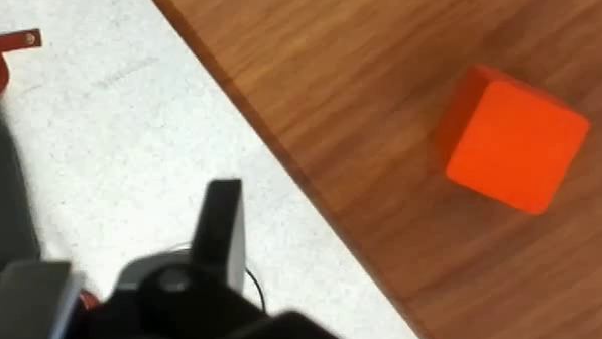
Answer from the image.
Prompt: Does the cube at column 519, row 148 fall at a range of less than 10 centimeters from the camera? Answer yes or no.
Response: No

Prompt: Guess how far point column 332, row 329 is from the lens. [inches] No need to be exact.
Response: ~41 inches

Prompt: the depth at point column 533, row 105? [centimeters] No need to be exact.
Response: ~19 centimeters

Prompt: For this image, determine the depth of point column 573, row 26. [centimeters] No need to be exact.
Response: ~21 centimeters

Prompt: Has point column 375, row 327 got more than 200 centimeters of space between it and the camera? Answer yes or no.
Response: No

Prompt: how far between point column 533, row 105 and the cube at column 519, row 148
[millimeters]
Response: ~12 millimeters

